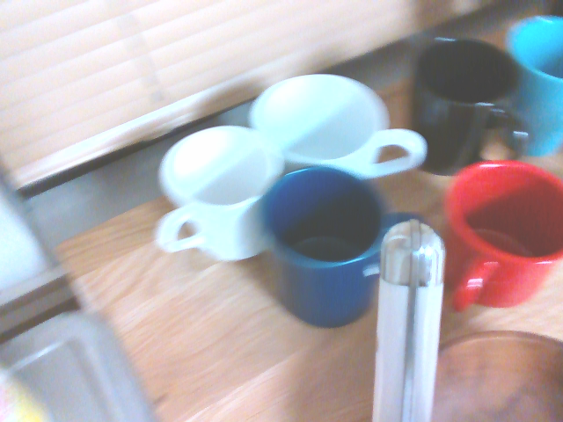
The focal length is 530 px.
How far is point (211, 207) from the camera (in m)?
0.37
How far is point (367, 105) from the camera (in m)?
0.44
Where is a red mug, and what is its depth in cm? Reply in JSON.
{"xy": [503, 204], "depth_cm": 41.9}
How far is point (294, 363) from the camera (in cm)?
39.1
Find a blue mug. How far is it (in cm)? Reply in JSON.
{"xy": [329, 221], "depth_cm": 41.5}
